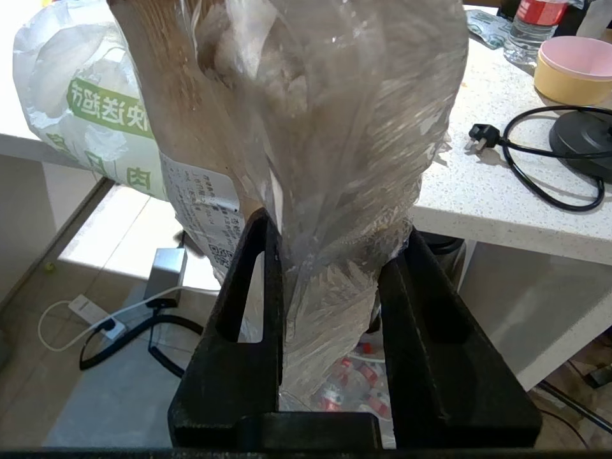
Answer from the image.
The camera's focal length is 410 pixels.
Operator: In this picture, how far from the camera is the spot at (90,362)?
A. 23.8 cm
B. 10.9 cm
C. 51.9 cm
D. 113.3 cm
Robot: D. 113.3 cm
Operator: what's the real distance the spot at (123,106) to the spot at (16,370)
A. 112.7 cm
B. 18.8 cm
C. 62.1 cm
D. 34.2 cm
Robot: A. 112.7 cm
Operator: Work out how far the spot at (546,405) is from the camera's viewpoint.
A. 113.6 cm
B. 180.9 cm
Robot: A. 113.6 cm
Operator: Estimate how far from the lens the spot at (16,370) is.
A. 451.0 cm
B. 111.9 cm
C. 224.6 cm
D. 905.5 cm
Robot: B. 111.9 cm
